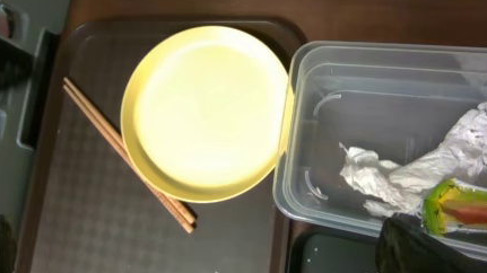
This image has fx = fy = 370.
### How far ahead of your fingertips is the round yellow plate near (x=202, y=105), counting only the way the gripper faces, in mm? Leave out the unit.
297

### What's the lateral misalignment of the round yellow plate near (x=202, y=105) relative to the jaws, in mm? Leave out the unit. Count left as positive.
-11

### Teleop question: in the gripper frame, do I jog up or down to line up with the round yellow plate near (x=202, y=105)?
down

